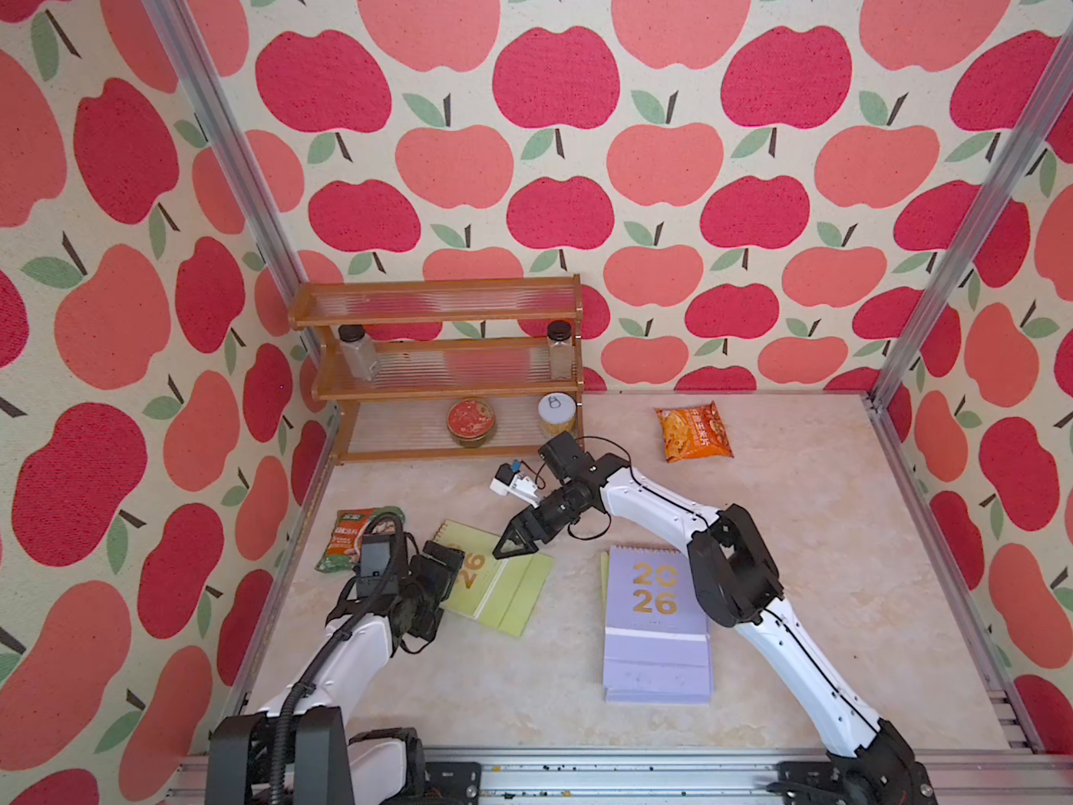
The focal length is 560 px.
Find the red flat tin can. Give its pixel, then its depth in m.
(470, 422), 1.120 m
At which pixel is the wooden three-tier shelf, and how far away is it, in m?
(466, 363), 1.194 m
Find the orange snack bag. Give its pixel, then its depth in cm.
(684, 429), 111.6 cm
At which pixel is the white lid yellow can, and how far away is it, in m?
(556, 409), 1.117 m
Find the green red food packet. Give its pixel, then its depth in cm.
(349, 524), 100.2 cm
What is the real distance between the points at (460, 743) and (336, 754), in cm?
40.4
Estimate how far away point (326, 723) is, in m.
0.43
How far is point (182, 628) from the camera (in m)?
0.77
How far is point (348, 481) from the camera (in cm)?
108.9
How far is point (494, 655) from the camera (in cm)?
87.8
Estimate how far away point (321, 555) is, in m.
0.97
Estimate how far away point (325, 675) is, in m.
0.51
